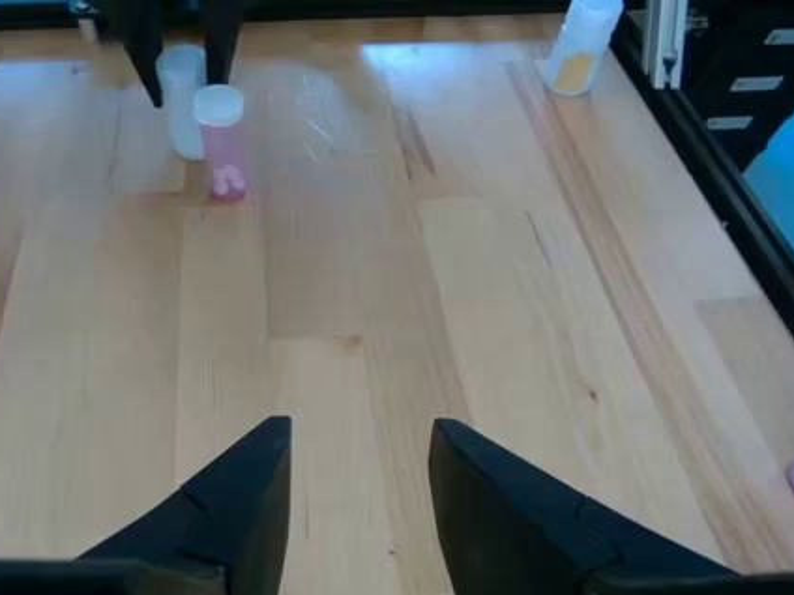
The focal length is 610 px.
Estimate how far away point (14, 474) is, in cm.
27.4
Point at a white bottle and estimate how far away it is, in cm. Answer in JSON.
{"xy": [562, 72], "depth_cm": 42.2}
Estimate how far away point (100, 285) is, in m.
0.333
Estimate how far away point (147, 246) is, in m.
0.349
